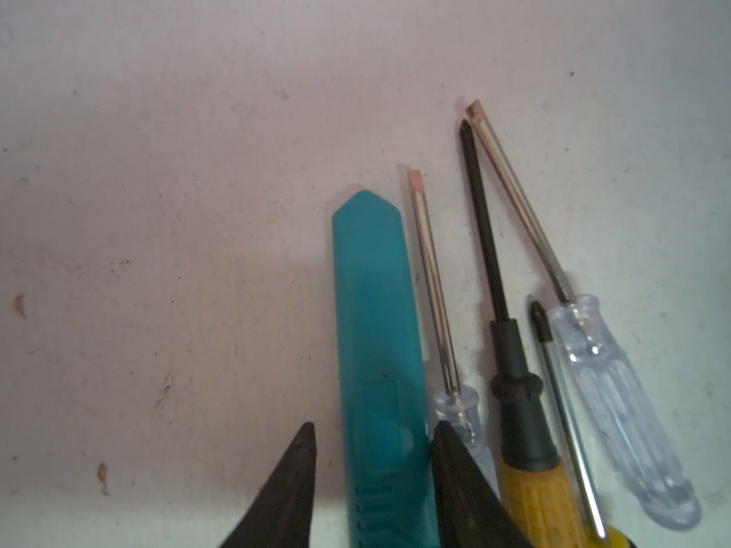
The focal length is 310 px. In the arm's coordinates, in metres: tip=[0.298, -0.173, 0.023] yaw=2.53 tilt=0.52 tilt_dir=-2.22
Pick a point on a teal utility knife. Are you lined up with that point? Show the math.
Teal utility knife: pixel (376, 308)
Spot straight below the gripper: (369, 446)
Offset right in the picture: about 0.002 m
Offset up in the picture: about 0.039 m
Picture right, in the arm's axes = (cos(yaw), sin(yaw)) = (cos(2.53), sin(2.53)) = (-0.819, 0.574)
Picture up, in the arm's axes = (-sin(yaw), cos(yaw)) = (-0.574, -0.819)
Move = offset right * picture right + offset up * picture up = 0.002 * (-0.819, 0.574) + 0.039 * (-0.574, -0.819) = (-0.024, -0.031) m
Goal = tip + move = (0.298, -0.173) + (-0.024, -0.031) = (0.274, -0.204) m
Distance to move = sqrt((-0.024)^2 + (-0.031)^2) = 0.039 m
Lined up (within 0.02 m)? 0.039 >= 0.02, so no
